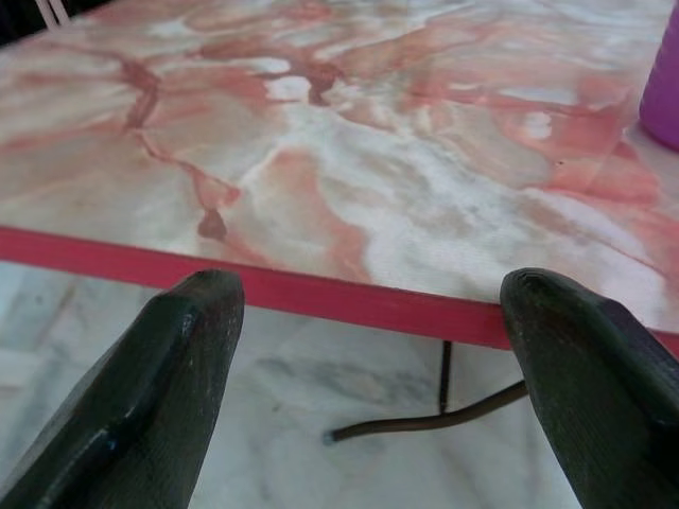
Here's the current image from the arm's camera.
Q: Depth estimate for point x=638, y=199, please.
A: 14.5 centimetres
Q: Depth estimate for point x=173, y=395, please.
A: 6.2 centimetres
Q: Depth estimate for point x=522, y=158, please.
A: 16.5 centimetres
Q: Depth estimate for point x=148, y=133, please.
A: 19.0 centimetres
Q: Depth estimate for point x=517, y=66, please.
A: 24.1 centimetres
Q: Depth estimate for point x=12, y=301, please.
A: 110.6 centimetres
